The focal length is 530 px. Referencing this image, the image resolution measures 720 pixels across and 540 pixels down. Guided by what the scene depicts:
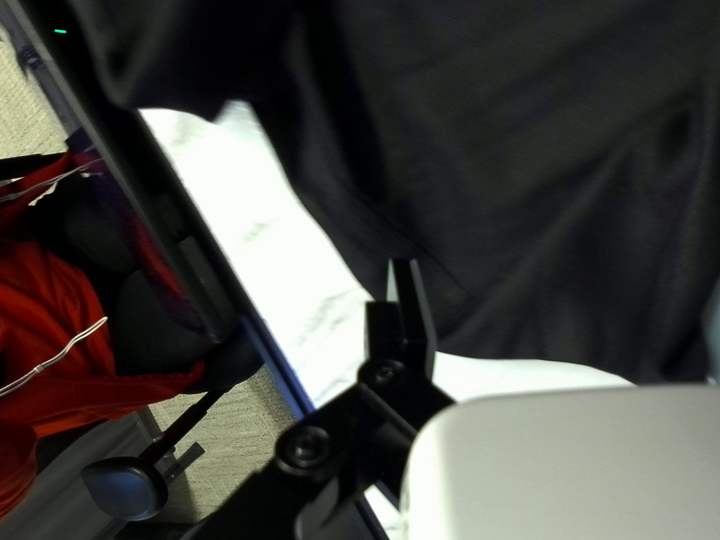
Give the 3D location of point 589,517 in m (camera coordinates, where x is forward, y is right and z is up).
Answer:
(0.064, 0.027, -0.029)

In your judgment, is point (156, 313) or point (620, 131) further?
point (156, 313)

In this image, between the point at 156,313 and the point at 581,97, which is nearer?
the point at 581,97

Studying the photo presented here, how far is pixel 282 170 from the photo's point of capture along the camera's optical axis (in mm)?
231

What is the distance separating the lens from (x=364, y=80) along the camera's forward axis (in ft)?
0.689

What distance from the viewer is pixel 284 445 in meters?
0.095

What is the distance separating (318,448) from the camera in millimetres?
94

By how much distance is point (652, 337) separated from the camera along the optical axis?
20.5 centimetres

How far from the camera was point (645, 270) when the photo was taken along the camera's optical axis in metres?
0.193

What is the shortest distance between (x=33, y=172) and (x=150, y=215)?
0.749m

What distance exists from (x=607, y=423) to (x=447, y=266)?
151mm

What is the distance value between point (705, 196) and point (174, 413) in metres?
2.129

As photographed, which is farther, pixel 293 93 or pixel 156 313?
pixel 156 313

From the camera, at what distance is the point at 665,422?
0.076m

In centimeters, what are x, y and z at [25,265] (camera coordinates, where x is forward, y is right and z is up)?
(84.1, -54.6, 0.7)

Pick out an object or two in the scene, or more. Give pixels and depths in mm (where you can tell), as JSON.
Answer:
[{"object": "person", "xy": [65, 300], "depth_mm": 860}, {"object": "pale cord", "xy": [41, 368]}]

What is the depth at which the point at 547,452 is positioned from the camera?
0.072 meters

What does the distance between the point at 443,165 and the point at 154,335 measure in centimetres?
78.2
